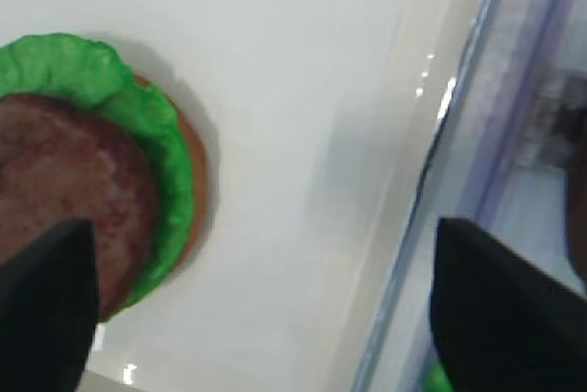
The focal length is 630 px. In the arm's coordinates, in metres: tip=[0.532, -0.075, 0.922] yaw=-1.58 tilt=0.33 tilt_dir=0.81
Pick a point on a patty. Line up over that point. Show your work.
Patty: pixel (34, 162)
Going straight down, the gripper lands at: (343, 142)
Offset right in the image ≈ -0.107 m
Offset up in the image ≈ -0.005 m
Image right, in the arm's axes = (cos(yaw), sin(yaw)) = (cos(-1.58), sin(-1.58)) = (-0.009, -1.000)
Image up, in the arm's axes = (-sin(yaw), cos(yaw)) = (1.000, -0.009)
Move = offset right × image right + offset up × image up = -0.107 × (-0.009, -1.000) + (-0.005) × (1.000, -0.009) = (-0.004, 0.107) m
Goal = tip + move = (0.532, -0.075) + (-0.004, 0.107) = (0.528, 0.032) m
Length of the move = √((-0.004)² + 0.107²) = 0.107 m
Lined up to begin with (within 0.02 m)? 0.107 ≥ 0.02, so no
